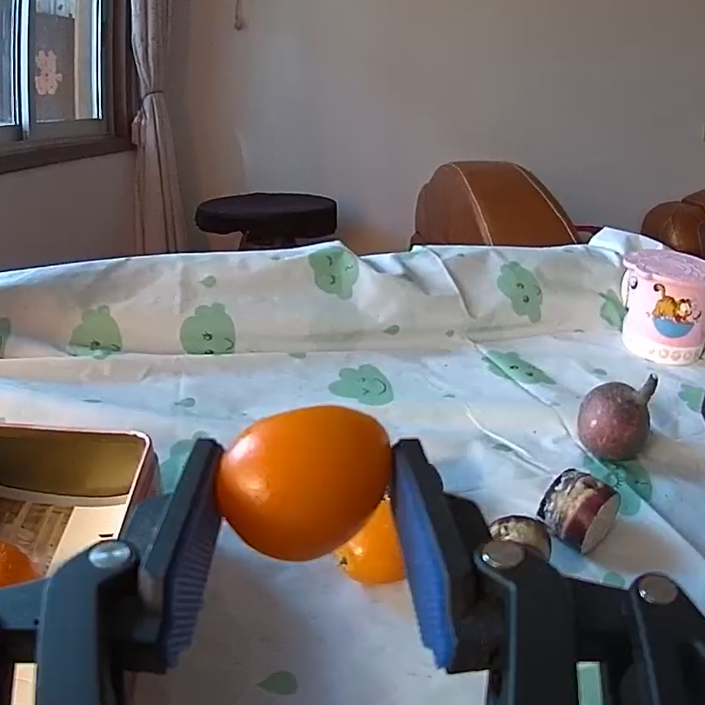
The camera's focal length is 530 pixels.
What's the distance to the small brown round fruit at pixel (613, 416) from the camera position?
26.3 centimeters.

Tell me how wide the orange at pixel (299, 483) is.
3.7 centimeters.

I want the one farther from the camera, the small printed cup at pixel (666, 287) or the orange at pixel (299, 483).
The small printed cup.

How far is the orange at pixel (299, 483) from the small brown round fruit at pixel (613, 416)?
24.1 centimeters.

